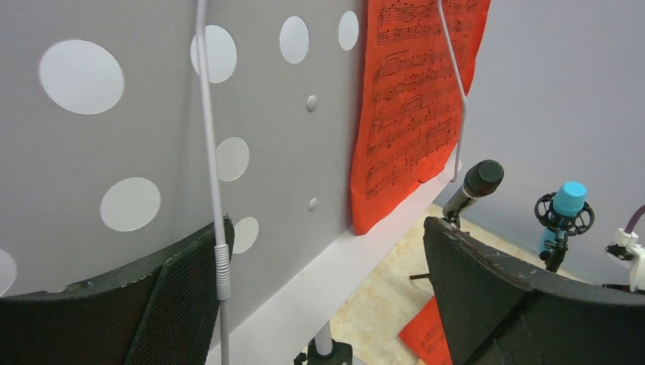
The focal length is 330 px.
Looking through the camera, the spot at (385, 179) is about 27.1 centimeters away.
Taking depth into account, the spot at (287, 315) and the spot at (131, 298) are 12.9 centimeters apart.
The spot at (287, 315) has a depth from the camera of 19.0 centimeters.
The depth of the spot at (115, 264) is 11.3 centimeters.
The real-world distance between the spot at (599, 109) and the spot at (311, 194) is approximately 73.7 centimeters.
